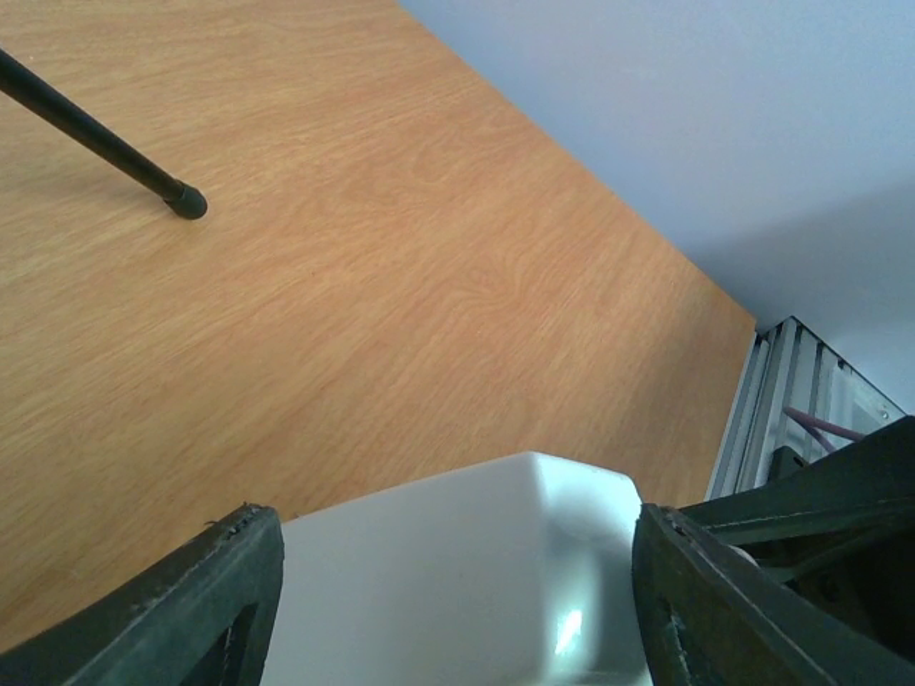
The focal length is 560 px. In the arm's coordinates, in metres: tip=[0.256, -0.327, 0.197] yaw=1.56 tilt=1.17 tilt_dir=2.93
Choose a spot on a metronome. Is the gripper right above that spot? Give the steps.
Metronome: pixel (458, 609)
Where the gripper would land: (433, 553)
Error right in the image ≈ 0.004 m
Error up in the image ≈ -0.010 m
Image right, in the arm's axes = (cos(yaw), sin(yaw)) = (cos(1.56), sin(1.56)) = (0.011, 1.000)
Image up, in the arm's axes = (-sin(yaw), cos(yaw)) = (-1.000, 0.011)
Move = error right · image right + error up · image up = 0.004 · (0.011, 1.000) + (-0.010) · (-1.000, 0.011) = (0.010, 0.004) m
Target = tip + move = (0.256, -0.327) + (0.010, 0.004) = (0.266, -0.323) m
Distance to move = √(0.010² + 0.004²) = 0.011 m
Lined up (within 0.02 m)? 0.011 < 0.02, so yes
